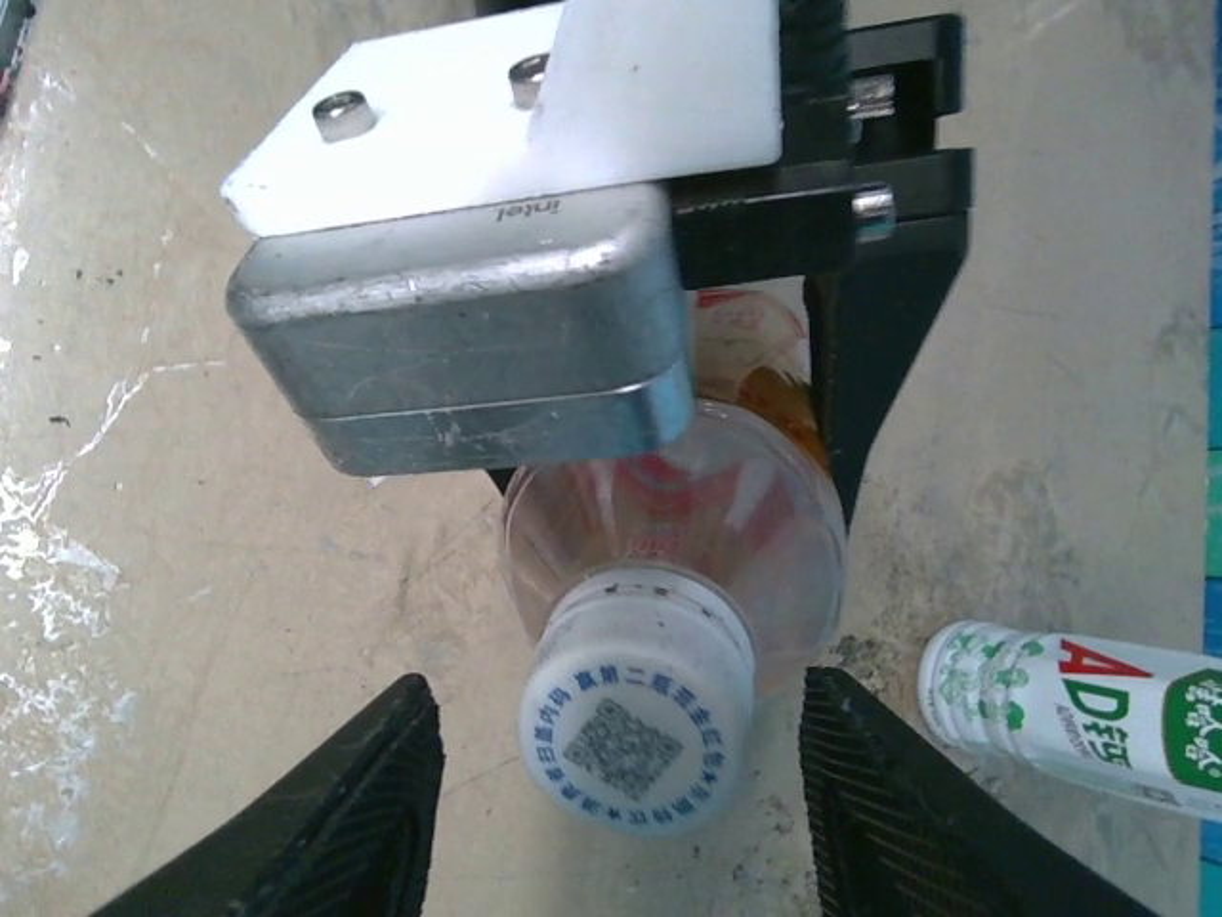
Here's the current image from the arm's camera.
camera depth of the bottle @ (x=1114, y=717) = 30.2 cm
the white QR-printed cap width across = 2.7 cm
